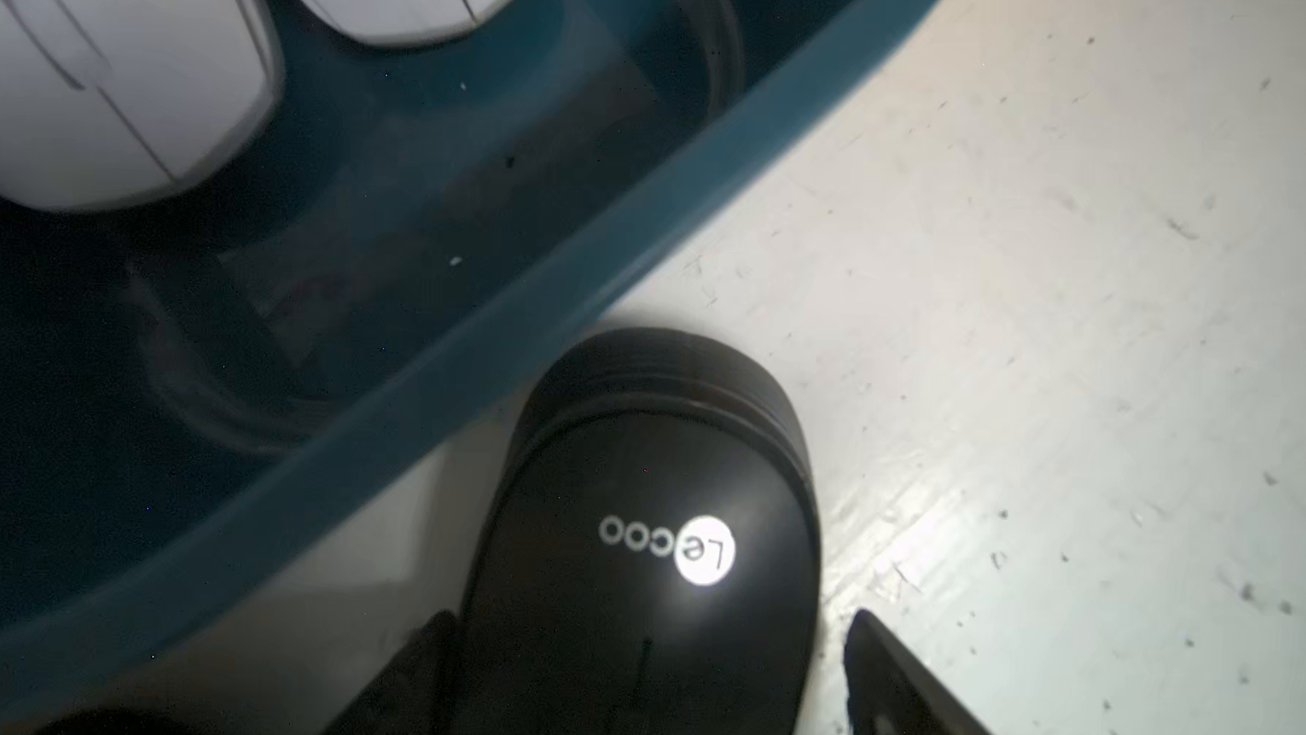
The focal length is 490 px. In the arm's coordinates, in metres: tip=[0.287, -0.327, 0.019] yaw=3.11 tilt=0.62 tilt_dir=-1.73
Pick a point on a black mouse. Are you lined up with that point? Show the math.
Black mouse: pixel (650, 571)
Where the gripper would land if lowered vertically: (647, 621)
Gap right in the image: about -0.002 m
Gap up in the image: about 0.017 m
Image right, in the arm's axes = (cos(yaw), sin(yaw)) = (cos(3.11), sin(3.11)) = (-1.000, 0.032)
Image up, in the arm's axes = (-sin(yaw), cos(yaw)) = (-0.032, -1.000)
Move = gap right * image right + gap up * image up = -0.002 * (-1.000, 0.032) + 0.017 * (-0.032, -1.000) = (0.001, -0.017) m
Target = tip + move = (0.287, -0.327) + (0.001, -0.017) = (0.288, -0.344) m
Length of the move = sqrt(0.001^2 + (-0.017)^2) = 0.017 m
Lined up (within 0.02 m)? 0.017 < 0.02, so yes
